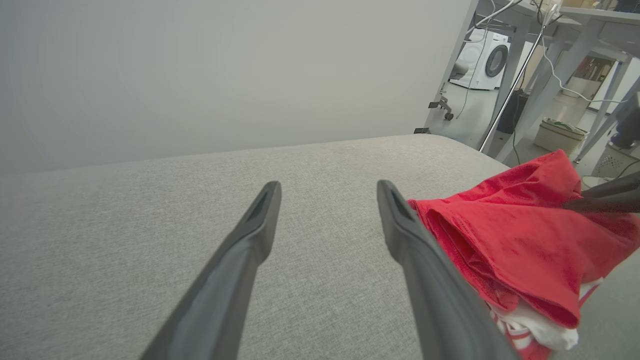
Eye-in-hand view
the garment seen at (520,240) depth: 10.0in
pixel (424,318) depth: 2.5in
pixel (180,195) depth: 11.1in
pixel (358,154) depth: 17.7in
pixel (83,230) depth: 8.8in
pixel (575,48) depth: 27.5in
